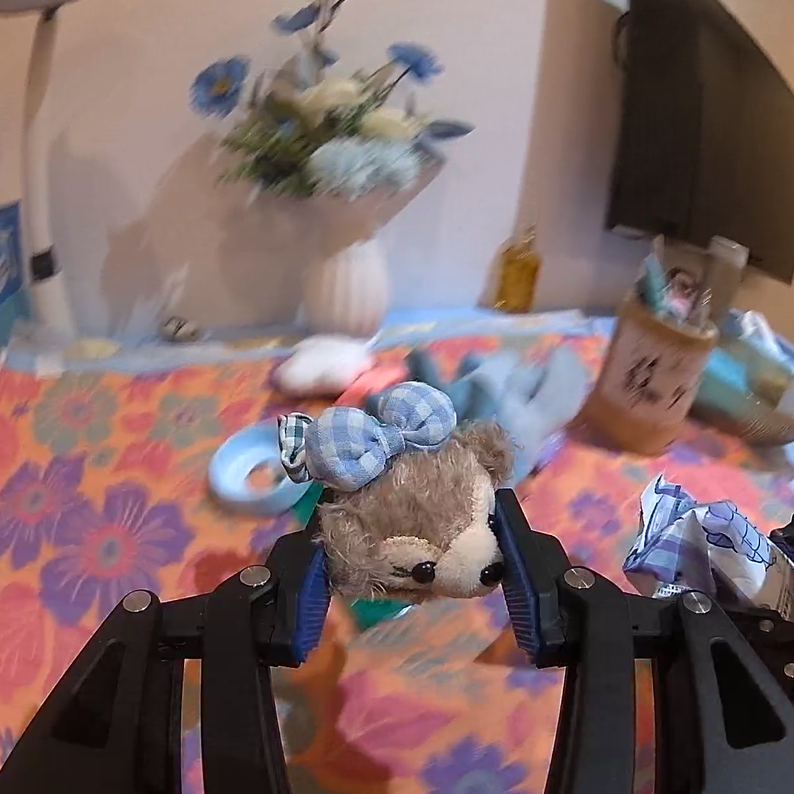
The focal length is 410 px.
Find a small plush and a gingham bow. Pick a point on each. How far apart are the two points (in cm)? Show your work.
Small plush: at (325, 365), depth ≈ 32.6 cm
Gingham bow: at (343, 449), depth ≈ 9.8 cm
Gap in the image plane ≈ 6.6 cm
Depth gap = 32.6 - 9.8 = 22.8 cm
Total distance = √(gap in the image plane² + depth gap²) = √(6.6² + 22.8²) = 23.7 cm
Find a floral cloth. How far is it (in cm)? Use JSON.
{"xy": [81, 503], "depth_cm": 20.5}
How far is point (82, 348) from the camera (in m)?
0.34
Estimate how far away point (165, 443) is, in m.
0.27
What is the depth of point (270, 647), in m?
0.06
